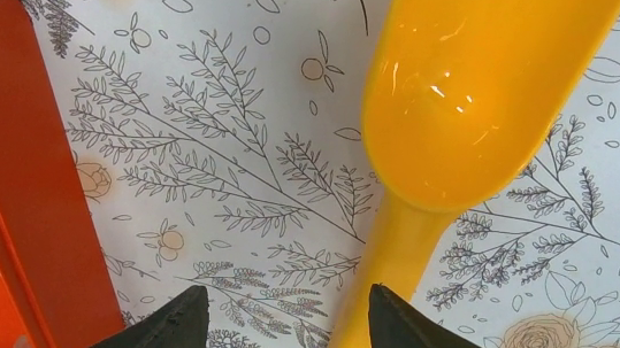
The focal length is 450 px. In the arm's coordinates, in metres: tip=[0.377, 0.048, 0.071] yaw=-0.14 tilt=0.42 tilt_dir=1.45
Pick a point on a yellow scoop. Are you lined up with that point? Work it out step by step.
Yellow scoop: pixel (490, 40)
Where the gripper would land: (291, 223)
Gap right in the image ≈ 0.065 m
Gap up in the image ≈ 0.077 m
Image right, in the arm's axes = (cos(yaw), sin(yaw)) = (cos(-0.14), sin(-0.14)) = (0.990, -0.140)
Image up, in the arm's axes = (-sin(yaw), cos(yaw)) = (0.140, 0.990)
Move = gap right * image right + gap up * image up = 0.065 * (0.990, -0.140) + 0.077 * (0.140, 0.990) = (0.075, 0.067) m
Goal = tip + move = (0.377, 0.048) + (0.075, 0.067) = (0.452, 0.115) m
Length of the move = sqrt(0.075^2 + 0.067^2) = 0.101 m
Lined up (within 0.02 m)? 0.101 >= 0.02, so no
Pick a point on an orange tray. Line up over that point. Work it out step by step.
Orange tray: pixel (45, 291)
Where the gripper would land: (291, 223)
Gap right in the image ≈ -0.091 m
Gap up in the image ≈ -0.008 m
Image right, in the arm's axes = (cos(yaw), sin(yaw)) = (cos(-0.14), sin(-0.14)) = (0.990, -0.140)
Image up, in the arm's axes = (-sin(yaw), cos(yaw)) = (0.140, 0.990)
Move = gap right * image right + gap up * image up = -0.091 * (0.990, -0.140) + (-0.008) * (0.140, 0.990) = (-0.091, 0.005) m
Goal = tip + move = (0.377, 0.048) + (-0.091, 0.005) = (0.286, 0.053) m
Length of the move = sqrt((-0.091)^2 + 0.005^2) = 0.091 m
Lined up before the move (within 0.02 m)? 0.091 >= 0.02, so no
